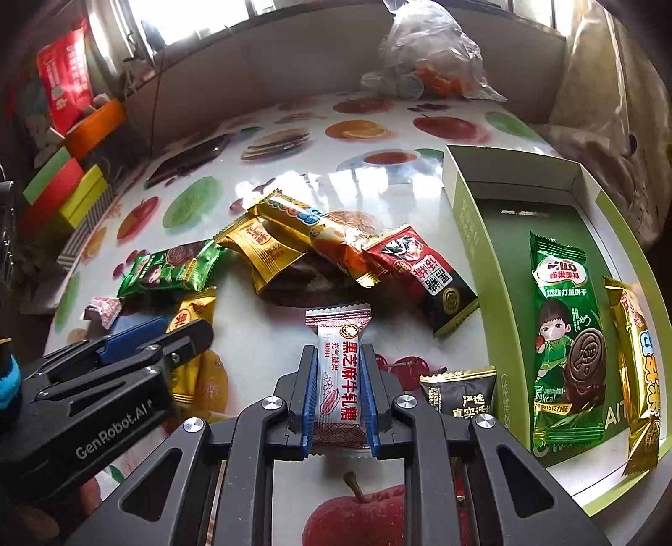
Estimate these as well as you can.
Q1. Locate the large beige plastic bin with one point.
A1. This photo doesn't show any large beige plastic bin.

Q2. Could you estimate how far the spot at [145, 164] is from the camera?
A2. 44.8 centimeters

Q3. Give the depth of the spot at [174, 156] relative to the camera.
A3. 36.8 centimeters

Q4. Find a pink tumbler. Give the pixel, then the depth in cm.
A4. I can't tell, because I don't see any pink tumbler.

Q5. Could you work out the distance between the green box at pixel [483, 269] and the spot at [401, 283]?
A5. 4.6 centimeters

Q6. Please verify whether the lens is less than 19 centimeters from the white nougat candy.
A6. yep

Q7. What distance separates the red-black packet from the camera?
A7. 12.9 centimeters

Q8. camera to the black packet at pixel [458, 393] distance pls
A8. 10.0 centimeters

